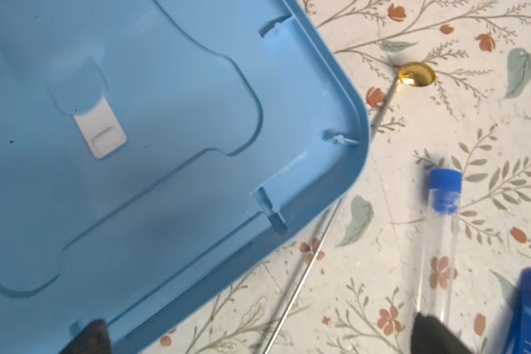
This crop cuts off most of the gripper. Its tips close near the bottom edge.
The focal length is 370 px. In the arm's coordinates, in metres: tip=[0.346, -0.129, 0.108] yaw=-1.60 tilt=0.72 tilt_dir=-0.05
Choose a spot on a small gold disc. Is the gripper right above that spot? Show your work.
Small gold disc: at (417, 75)
Where the gripper would land: (255, 288)
Offset right in the picture ≈ 0.092 m
Offset up in the picture ≈ 0.105 m
Picture right, in the arm's axes = (cos(yaw), sin(yaw)) = (cos(-1.60), sin(-1.60)) = (-0.029, -1.000)
Picture up, in the arm's axes = (-sin(yaw), cos(yaw)) = (1.000, -0.029)
Move = offset right * picture right + offset up * picture up = 0.092 * (-0.029, -1.000) + 0.105 * (1.000, -0.029) = (0.102, -0.095) m
Target = tip + move = (0.346, -0.129) + (0.102, -0.095) = (0.448, -0.224) m
Distance to move = sqrt(0.102^2 + (-0.095)^2) = 0.139 m
Lined up (within 0.02 m)? 0.139 >= 0.02, so no
